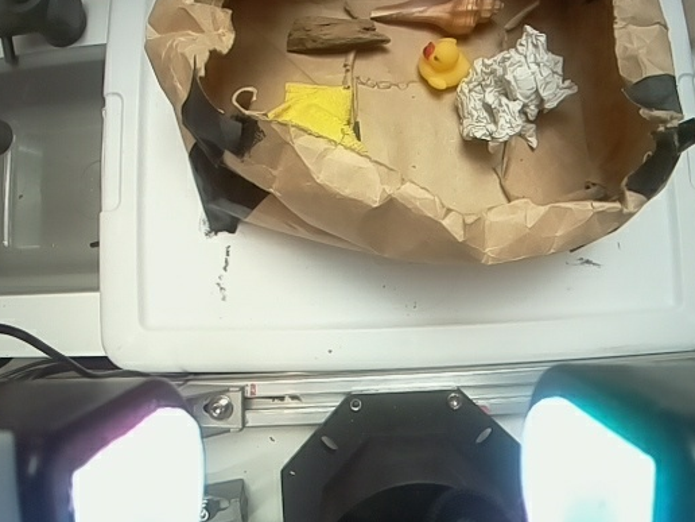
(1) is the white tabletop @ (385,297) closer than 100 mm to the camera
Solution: no
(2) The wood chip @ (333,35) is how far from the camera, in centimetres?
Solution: It's about 28.5 cm away.
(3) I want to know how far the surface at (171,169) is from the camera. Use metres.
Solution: Looks like 0.297 m.
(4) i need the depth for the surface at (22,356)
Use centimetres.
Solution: 30.9 cm or so.
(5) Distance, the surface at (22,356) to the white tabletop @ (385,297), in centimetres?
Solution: ~26.5 cm
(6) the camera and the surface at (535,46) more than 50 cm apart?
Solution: no
